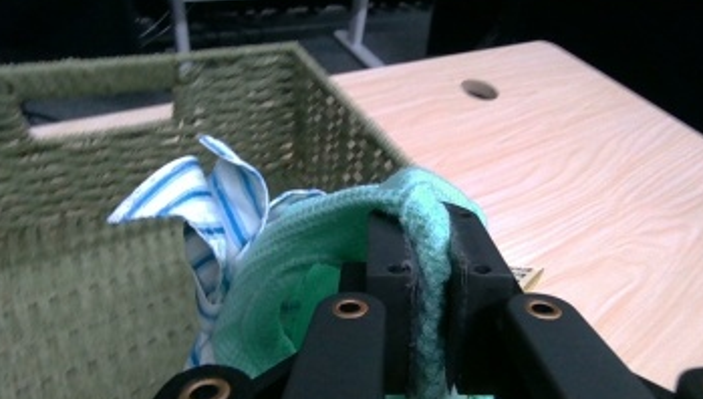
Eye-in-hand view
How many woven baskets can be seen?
One basket.
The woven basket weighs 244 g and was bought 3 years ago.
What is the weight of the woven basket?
244 g
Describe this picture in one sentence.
A black gripper is holding a green cloth next to a blue-and-white striped cloth at a green woven basket, with a light wooden table alongside.
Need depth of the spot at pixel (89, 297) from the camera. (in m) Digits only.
0.283
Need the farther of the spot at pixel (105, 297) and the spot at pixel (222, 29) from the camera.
spot at pixel (222, 29)
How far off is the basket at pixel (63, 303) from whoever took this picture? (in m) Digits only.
0.278
